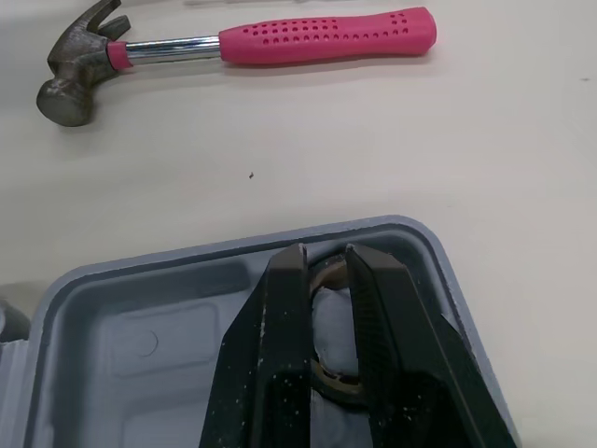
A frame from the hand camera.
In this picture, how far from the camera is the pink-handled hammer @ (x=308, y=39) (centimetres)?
approximately 16.5 cm
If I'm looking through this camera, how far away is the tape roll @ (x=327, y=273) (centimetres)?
approximately 11.0 cm
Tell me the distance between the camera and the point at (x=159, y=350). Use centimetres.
approximately 10.7 cm
